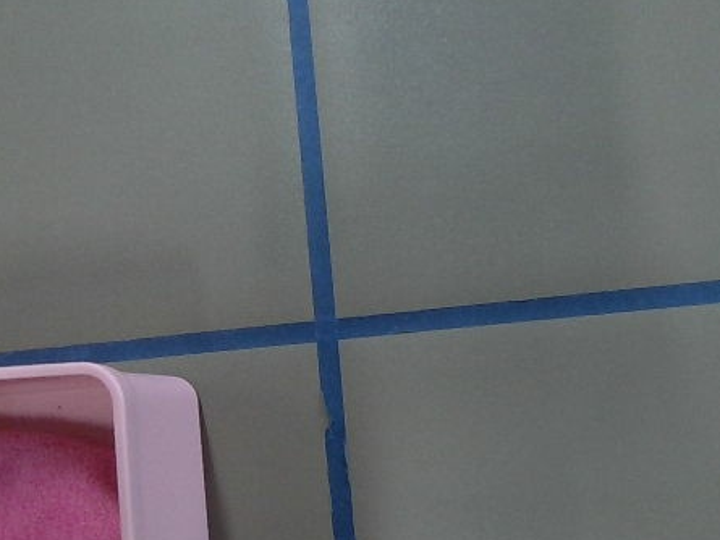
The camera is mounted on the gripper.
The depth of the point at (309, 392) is 348 mm.
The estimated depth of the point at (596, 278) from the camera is 338 mm.
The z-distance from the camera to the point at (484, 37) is 354 mm.
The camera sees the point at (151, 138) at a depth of 369 mm.
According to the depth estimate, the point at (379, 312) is 348 mm from the camera.
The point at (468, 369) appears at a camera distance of 341 mm.
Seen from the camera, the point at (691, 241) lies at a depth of 335 mm.
